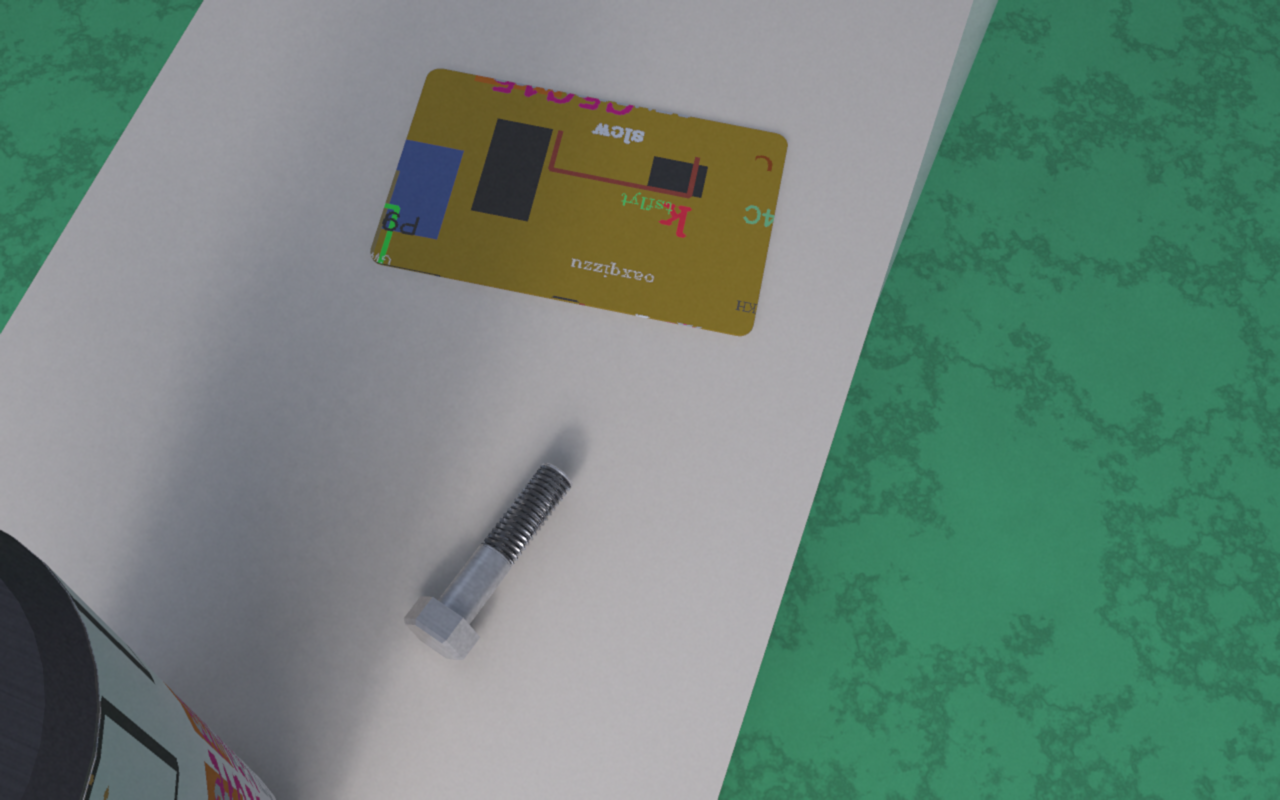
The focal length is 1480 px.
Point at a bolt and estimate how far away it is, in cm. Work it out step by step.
Location: (486, 568)
Edges: (428, 645), (560, 469)
Size in the image = sqrt((560 - 428)**2 + (645 - 469)**2) = 220 px
True size ~ 4.3 cm
Depth = focal length * true size / size in the image = 1480 * 4.3 / 220 = 28.9 cm
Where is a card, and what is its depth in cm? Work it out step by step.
Location: (584, 201)
Edges: (398, 162), (770, 237)
Size in the image = sqrt((770 - 398)**2 + (237 - 162)**2) = 379 px
True size ~ 8.6 cm
Depth = focal length * true size / size in the image = 1480 * 8.6 / 379 = 33.6 cm
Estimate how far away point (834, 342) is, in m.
0.322
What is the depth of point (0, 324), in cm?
98.1
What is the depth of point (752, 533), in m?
0.303
